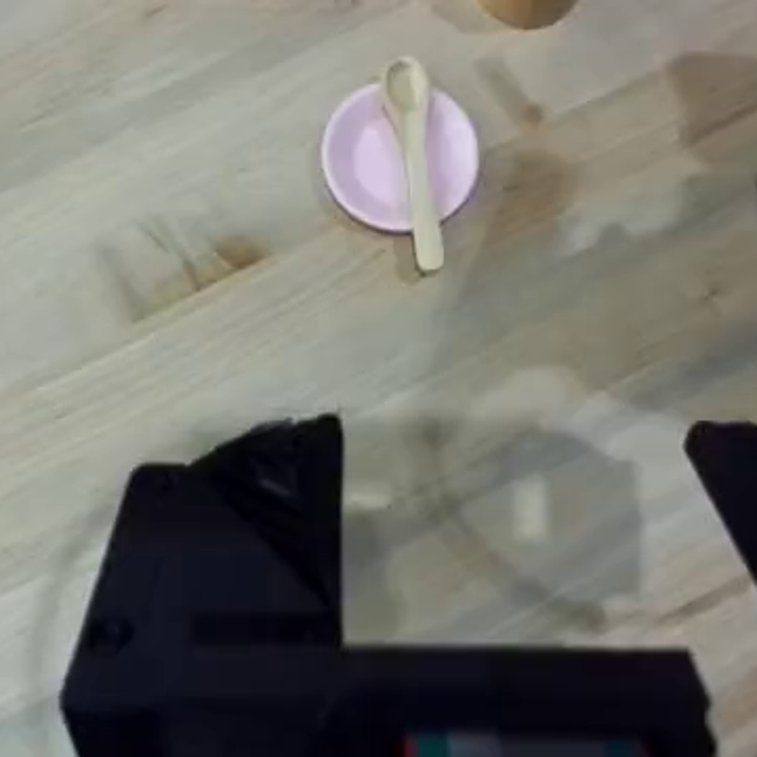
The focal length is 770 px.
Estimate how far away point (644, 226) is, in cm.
39.7
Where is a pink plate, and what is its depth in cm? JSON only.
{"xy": [362, 158], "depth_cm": 39.3}
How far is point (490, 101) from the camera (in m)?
0.403
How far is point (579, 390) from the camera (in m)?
0.386
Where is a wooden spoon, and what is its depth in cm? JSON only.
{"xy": [404, 83], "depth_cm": 38.7}
